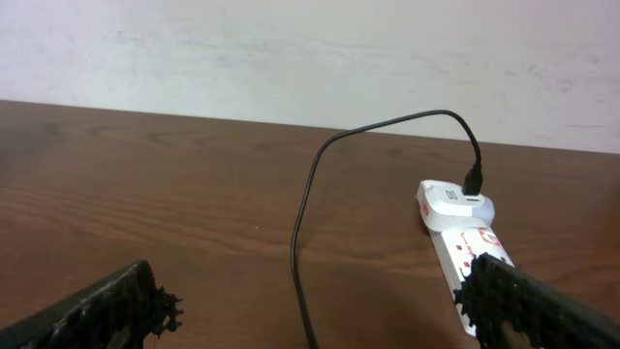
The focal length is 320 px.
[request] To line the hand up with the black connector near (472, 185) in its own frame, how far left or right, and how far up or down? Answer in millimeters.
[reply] right: 174, then down: 79
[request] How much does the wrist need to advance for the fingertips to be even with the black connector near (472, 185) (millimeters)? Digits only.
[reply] 227
